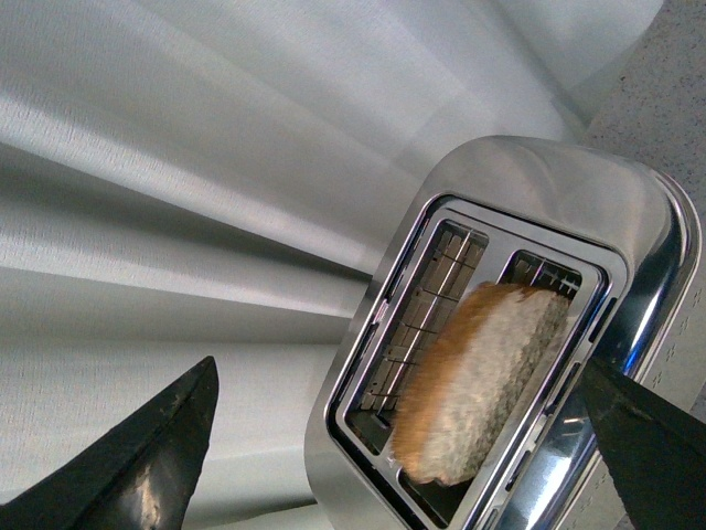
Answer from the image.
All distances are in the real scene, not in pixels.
- range pixel (212, 17) to pixel (624, 347): 27.0 cm
- range pixel (534, 348) to pixel (583, 342): 2.1 cm
- range pixel (396, 251) to pixel (570, 186): 10.5 cm
- depth to pixel (633, 368): 17.4 cm
- pixel (212, 17) distance from lens: 25.0 cm
- depth to pixel (570, 186): 20.6 cm
- measured depth of pixel (583, 342): 18.6 cm
- camera range to pixel (396, 251): 27.3 cm
